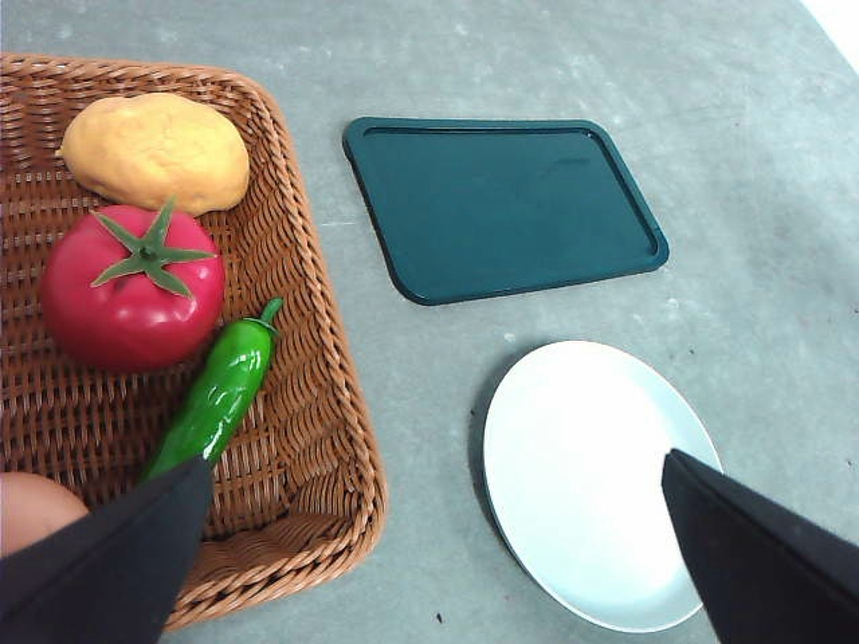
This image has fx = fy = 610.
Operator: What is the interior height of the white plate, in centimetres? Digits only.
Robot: 1.4
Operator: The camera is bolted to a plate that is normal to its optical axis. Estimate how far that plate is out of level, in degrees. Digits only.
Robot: 36
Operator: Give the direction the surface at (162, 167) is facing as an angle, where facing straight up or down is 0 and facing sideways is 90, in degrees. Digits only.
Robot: 50
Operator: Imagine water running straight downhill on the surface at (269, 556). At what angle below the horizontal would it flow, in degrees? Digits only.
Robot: 68
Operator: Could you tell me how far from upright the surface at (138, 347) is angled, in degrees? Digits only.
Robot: 26
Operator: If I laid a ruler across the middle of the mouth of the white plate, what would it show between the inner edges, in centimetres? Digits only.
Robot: 17.4
